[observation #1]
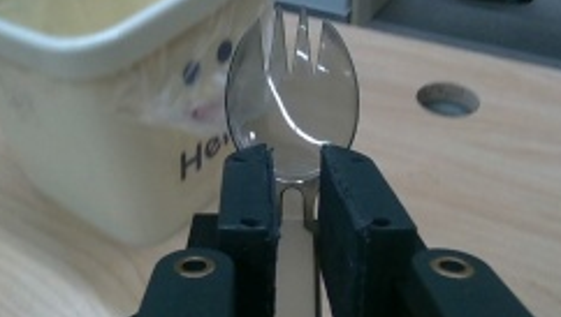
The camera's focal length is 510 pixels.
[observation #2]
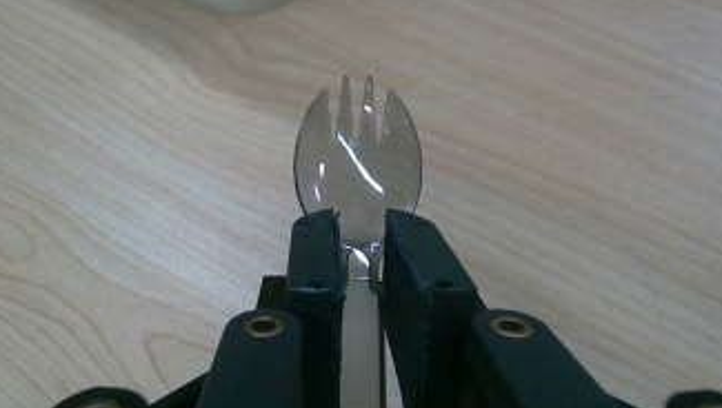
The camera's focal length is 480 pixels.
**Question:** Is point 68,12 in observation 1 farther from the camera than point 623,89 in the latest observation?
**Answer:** yes

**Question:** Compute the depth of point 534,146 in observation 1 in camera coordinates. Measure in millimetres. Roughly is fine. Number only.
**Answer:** 373

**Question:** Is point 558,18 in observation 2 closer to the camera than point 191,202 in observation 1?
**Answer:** yes

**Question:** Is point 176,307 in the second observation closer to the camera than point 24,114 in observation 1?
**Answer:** yes

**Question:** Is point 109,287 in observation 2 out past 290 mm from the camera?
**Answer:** no

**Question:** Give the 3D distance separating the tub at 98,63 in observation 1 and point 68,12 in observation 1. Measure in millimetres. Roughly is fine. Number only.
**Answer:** 162

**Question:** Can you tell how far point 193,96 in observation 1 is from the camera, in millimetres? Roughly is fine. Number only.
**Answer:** 271

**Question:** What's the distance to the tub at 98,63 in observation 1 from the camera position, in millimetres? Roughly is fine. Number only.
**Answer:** 217

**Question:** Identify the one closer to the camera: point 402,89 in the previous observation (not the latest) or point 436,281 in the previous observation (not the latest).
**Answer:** point 436,281 in the previous observation (not the latest)

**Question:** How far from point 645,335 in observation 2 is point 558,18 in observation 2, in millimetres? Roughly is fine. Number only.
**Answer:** 152

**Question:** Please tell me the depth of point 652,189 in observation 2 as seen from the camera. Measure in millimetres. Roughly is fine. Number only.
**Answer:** 186

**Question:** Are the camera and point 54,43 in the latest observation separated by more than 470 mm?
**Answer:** no

